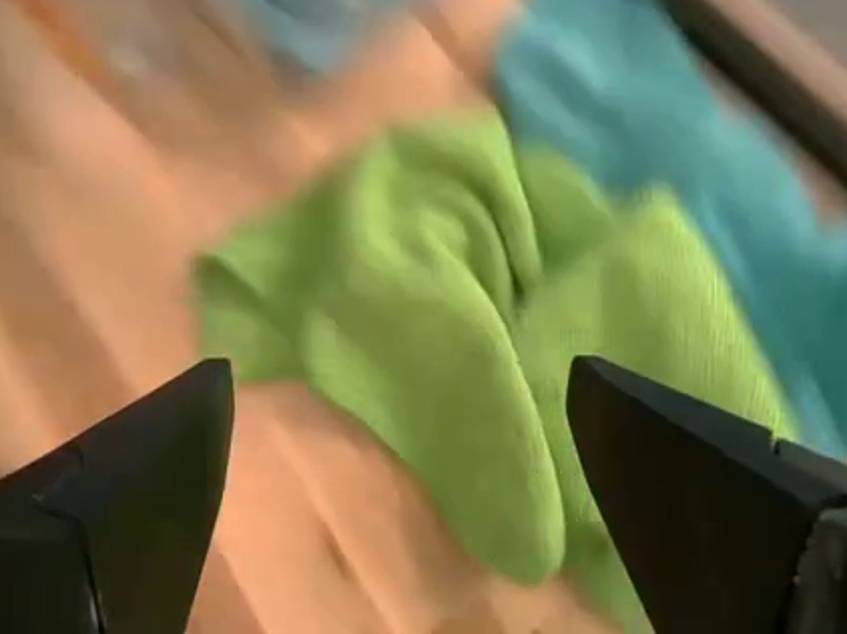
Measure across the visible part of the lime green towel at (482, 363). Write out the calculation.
Physical size ≈ 13.9 cm
Endpoints: (406, 464), (606, 200)
Apparent size = sqrt((606 - 406)^2 + (464 - 200)^2) = 331 px
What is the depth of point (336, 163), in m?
0.324
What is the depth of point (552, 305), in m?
0.263
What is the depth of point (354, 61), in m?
0.335
